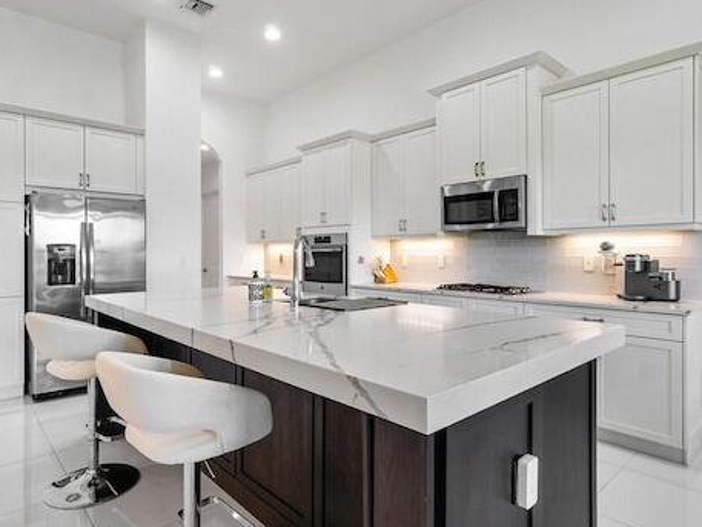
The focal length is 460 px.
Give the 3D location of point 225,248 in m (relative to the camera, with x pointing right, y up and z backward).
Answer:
(-1.72, 0.22, -6.24)

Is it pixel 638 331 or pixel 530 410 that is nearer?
pixel 530 410

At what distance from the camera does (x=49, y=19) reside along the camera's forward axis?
4.26 m

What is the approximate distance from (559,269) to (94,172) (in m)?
4.10

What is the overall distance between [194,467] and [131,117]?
4.17m

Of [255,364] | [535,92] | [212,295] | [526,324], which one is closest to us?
[255,364]

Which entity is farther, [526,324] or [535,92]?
[535,92]

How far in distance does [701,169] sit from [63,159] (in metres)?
4.82

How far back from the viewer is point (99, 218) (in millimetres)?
3972

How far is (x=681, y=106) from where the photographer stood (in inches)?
110

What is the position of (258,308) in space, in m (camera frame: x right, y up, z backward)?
(-0.43, -0.20, -2.12)

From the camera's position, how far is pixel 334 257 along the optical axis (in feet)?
15.8

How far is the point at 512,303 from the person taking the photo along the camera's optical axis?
3.33 metres

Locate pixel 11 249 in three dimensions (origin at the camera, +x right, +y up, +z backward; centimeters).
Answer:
(-280, 12, -372)

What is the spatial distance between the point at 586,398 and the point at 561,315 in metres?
1.55

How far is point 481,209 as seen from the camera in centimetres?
368

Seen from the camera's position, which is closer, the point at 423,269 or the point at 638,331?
the point at 638,331

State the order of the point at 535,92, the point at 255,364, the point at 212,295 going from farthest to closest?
the point at 535,92 → the point at 212,295 → the point at 255,364

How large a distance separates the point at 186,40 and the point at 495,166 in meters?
3.32

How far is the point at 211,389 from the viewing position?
1323 mm

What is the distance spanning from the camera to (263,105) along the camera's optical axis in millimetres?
6596

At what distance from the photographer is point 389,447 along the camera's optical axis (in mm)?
1016

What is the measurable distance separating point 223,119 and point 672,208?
524 cm
